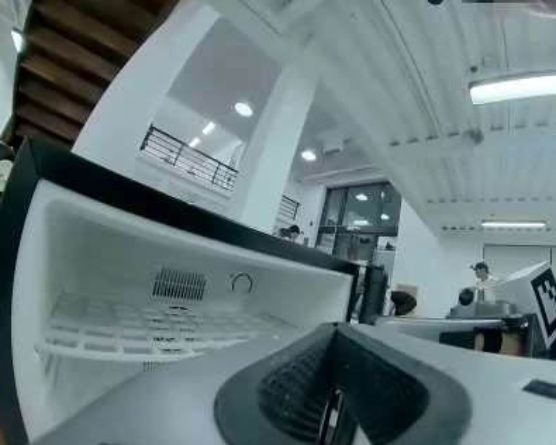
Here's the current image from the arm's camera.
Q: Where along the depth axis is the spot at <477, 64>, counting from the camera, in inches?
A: Approx. 35.6 in
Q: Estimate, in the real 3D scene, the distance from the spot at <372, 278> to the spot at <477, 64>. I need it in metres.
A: Approx. 1.906 m
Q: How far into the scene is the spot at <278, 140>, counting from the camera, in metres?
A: Approx. 1.253 m
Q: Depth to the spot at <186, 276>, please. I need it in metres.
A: Approx. 0.369 m
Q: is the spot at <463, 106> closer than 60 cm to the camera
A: No
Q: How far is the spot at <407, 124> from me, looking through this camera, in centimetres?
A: Approx. 187.8 cm
